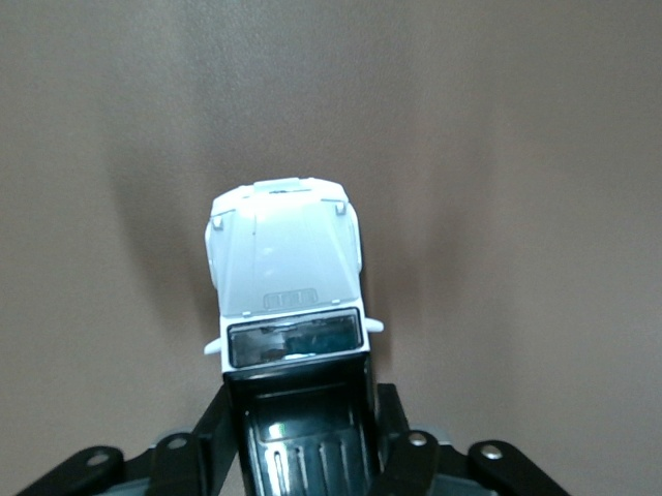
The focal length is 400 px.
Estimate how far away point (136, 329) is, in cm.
16.0
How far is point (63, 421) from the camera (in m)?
0.164
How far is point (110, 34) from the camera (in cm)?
13.8
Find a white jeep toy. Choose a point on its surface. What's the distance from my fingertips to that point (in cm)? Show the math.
Where the fingertips would meet: pixel (309, 403), depth ≈ 16.4 cm
White jeep toy: pixel (284, 280), depth ≈ 13.0 cm
Ahead = object depth − fingertip depth = 13.0 − 16.4 = -3.4 cm
Right of the fingertips ≈ -0.6 cm
Down from the fingertips ≈ -5.3 cm
Distance = √(ahead² + right² + down²) = √((-3.4)² + (-0.6)² + (-5.3)²) = 6.3 cm
